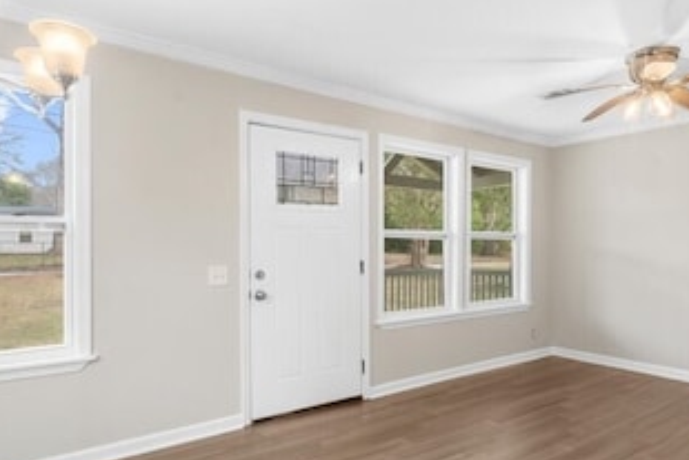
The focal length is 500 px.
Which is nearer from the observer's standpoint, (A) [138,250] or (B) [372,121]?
(A) [138,250]

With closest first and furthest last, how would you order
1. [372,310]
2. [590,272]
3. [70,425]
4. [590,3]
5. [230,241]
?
[590,3], [70,425], [230,241], [372,310], [590,272]

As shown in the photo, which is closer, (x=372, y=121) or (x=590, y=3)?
(x=590, y=3)

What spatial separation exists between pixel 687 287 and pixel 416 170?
274 centimetres

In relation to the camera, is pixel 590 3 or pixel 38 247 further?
pixel 38 247

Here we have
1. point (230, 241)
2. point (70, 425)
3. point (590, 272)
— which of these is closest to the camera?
point (70, 425)

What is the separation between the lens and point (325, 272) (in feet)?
12.9

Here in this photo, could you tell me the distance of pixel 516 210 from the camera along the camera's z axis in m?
5.35

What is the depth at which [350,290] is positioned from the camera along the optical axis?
404cm

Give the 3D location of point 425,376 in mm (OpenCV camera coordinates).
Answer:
(781, 1344, 4404)

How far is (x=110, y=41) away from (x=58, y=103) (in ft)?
1.54

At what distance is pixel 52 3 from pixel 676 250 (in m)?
5.04

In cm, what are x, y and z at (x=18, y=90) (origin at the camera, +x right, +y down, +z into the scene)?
(-169, -73, 294)

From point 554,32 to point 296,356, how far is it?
278cm

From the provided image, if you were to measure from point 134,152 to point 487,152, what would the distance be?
10.7 feet

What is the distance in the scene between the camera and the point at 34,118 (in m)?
3.00

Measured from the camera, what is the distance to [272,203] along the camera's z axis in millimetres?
3708

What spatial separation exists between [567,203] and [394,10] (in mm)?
3569

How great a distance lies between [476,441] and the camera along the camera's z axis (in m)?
3.07

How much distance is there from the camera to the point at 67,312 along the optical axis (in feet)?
10.0

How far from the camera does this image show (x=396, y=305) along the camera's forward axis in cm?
451

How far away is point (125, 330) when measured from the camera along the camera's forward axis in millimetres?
3150

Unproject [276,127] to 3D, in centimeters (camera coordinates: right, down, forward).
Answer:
(-44, -72, 374)
